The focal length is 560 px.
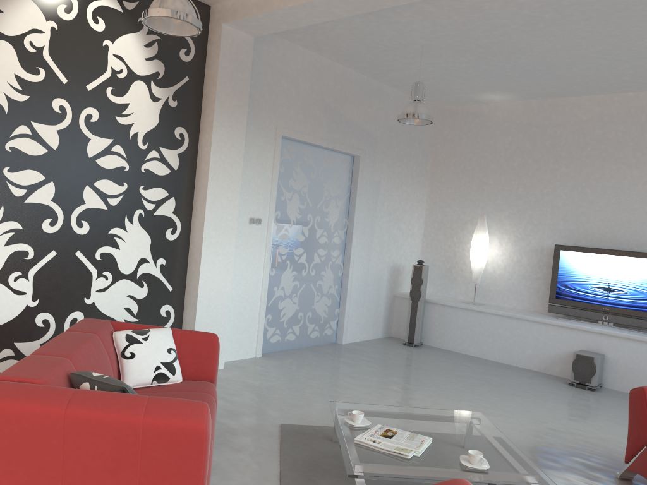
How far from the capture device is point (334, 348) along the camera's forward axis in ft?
23.0

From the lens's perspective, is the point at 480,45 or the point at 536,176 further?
the point at 536,176

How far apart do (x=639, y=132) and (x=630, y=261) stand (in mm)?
1581

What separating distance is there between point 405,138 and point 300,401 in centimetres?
453

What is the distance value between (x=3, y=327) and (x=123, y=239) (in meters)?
1.16

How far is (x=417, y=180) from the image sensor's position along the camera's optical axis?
840 centimetres

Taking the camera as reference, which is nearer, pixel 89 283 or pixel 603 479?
pixel 603 479

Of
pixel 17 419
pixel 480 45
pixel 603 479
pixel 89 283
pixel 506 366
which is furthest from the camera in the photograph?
pixel 506 366

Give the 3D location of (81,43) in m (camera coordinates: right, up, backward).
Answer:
(-1.93, 1.58, -4.45)

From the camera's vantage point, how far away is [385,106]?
7.61 metres

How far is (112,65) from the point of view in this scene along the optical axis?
4659 mm

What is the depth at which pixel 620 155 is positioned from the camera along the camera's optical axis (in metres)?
6.89

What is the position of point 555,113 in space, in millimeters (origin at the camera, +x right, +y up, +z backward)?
(3071, 1705, -7431)

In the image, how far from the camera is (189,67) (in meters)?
5.23

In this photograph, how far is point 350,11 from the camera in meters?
4.62

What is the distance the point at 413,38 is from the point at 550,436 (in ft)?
12.9

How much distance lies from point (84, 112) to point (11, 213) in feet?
3.22

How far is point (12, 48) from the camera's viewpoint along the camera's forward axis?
408cm

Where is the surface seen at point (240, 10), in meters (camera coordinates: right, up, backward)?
(-0.75, 2.09, -5.06)

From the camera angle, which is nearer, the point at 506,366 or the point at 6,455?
the point at 6,455

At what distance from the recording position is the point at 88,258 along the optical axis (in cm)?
465

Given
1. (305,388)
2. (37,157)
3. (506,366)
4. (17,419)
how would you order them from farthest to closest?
(506,366)
(305,388)
(37,157)
(17,419)

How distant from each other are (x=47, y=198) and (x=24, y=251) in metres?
0.44
